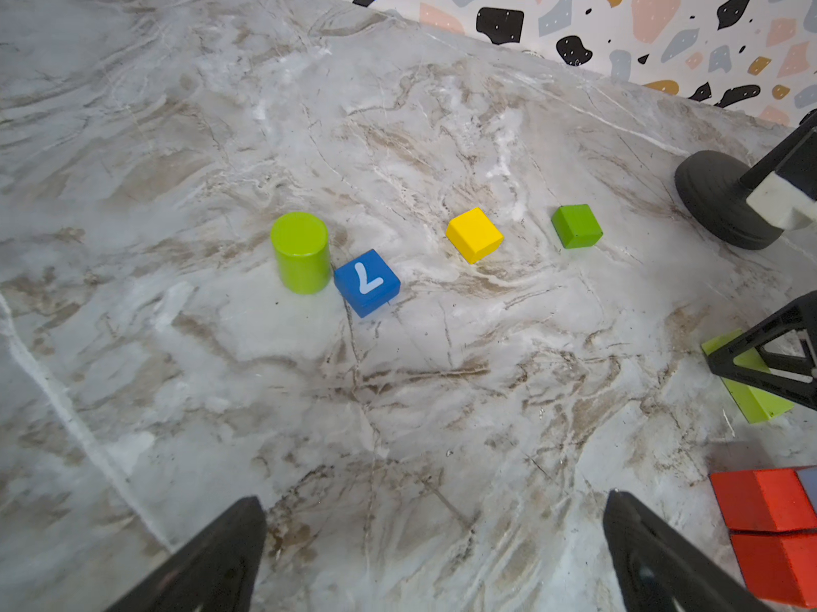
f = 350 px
With pixel x growing to the right, is the gripper's x-coordinate smaller or larger than the dark blue cube at [366, 281]'s in the camera image?
larger
If the dark blue cube at [366, 281] should be pushed toward the green cube at [574, 222], do the fingers go on its right or left side in the camera image?
left
Would a rightward sideways sweep of the gripper, in the camera's view, be the direction that could clip the lime green wooden cylinder at [298, 234]?
no
If the green cube at [574, 222] is handed over to where the lime green wooden cylinder at [298, 234] sits, which way does it travel in the image, right or left?
left
Nudging the lime green brick at [761, 404] sideways with fingers on its left side in the camera's view: toward the gripper or away from the gripper?
away from the gripper
